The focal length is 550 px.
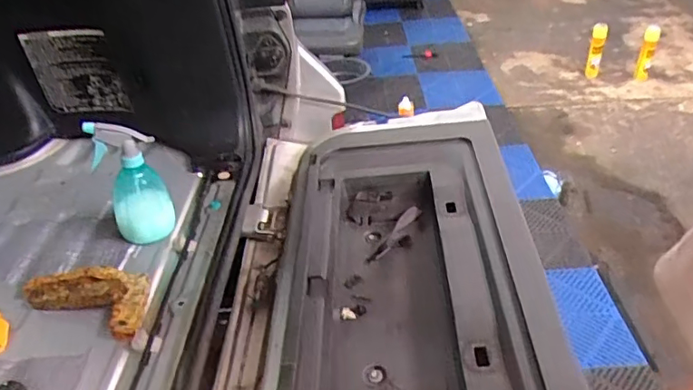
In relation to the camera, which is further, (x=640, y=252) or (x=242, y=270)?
(x=640, y=252)

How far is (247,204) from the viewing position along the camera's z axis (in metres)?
0.93

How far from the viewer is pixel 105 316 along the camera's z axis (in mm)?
706

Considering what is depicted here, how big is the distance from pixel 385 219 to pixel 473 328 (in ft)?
0.96

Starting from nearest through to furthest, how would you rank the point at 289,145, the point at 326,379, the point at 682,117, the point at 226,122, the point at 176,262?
1. the point at 326,379
2. the point at 176,262
3. the point at 226,122
4. the point at 289,145
5. the point at 682,117

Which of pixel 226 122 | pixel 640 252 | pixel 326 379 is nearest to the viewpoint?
pixel 326 379

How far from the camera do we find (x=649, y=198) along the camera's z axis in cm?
211.9

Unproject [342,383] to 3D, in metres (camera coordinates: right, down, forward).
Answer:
(-0.005, 0.229, 0.672)

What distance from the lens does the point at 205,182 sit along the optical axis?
944 millimetres

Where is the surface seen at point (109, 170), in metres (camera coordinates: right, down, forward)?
(-0.424, -0.045, 0.986)

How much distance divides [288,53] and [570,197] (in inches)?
60.73

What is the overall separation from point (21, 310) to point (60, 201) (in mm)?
256

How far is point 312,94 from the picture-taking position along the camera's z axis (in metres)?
1.08

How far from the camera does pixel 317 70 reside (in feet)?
3.48

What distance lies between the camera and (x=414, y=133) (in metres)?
1.00

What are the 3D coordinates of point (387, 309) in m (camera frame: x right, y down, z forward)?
(0.057, 0.159, 0.762)

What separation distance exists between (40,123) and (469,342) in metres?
0.89

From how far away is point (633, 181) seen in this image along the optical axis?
7.340 feet

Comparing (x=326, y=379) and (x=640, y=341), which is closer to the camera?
(x=326, y=379)

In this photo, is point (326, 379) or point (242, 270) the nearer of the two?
point (326, 379)

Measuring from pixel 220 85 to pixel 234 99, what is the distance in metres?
0.03

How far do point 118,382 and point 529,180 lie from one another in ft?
6.33

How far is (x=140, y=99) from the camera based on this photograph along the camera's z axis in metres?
1.00
